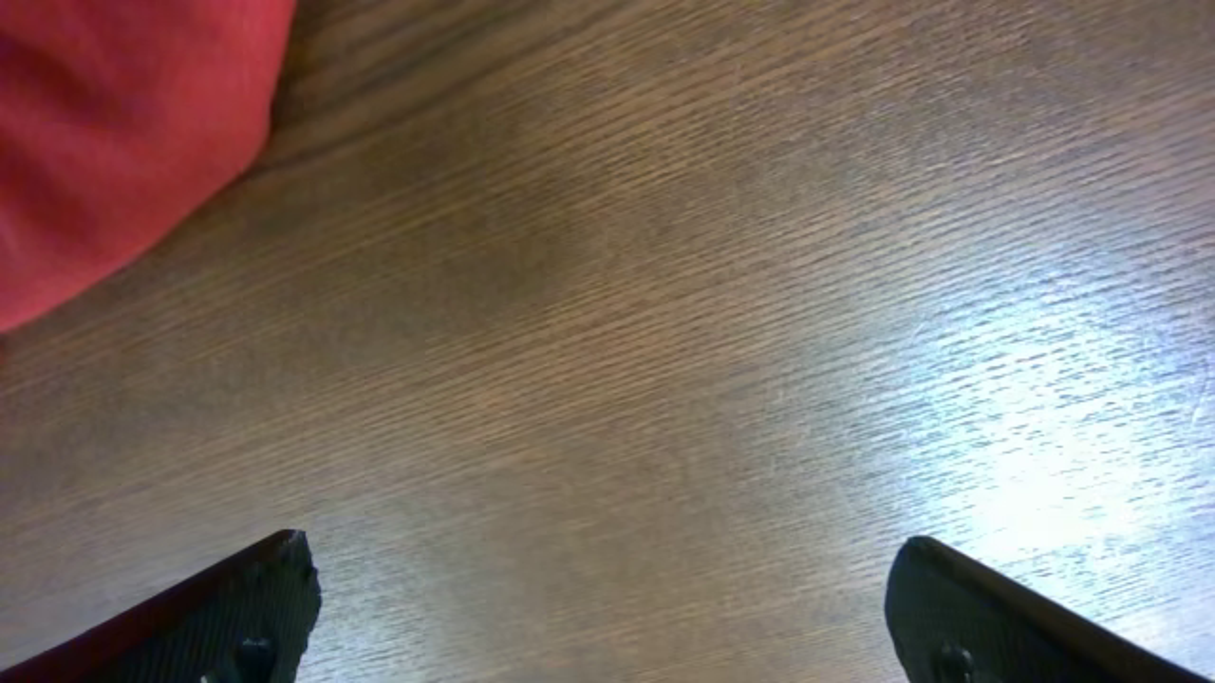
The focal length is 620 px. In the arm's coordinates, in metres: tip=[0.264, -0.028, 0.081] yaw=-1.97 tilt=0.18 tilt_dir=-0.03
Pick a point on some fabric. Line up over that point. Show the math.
Fabric: at (137, 76)
Where the gripper would land: (624, 377)
Error right in the picture: about -0.128 m
Error up in the picture: about 0.084 m
Picture right, in the arm's axes = (cos(yaw), sin(yaw)) = (cos(-1.97), sin(-1.97)) = (-0.389, -0.921)
Picture up, in the arm's axes = (-sin(yaw), cos(yaw)) = (0.921, -0.389)
Move = error right * picture right + error up * picture up = -0.128 * (-0.389, -0.921) + 0.084 * (0.921, -0.389) = (0.127, 0.085) m
Target = tip + move = (0.264, -0.028) + (0.127, 0.085) = (0.391, 0.057) m
Distance to move = sqrt(0.127^2 + 0.085^2) = 0.153 m
Lined up before the move (within 0.02 m)? 0.153 >= 0.02, so no
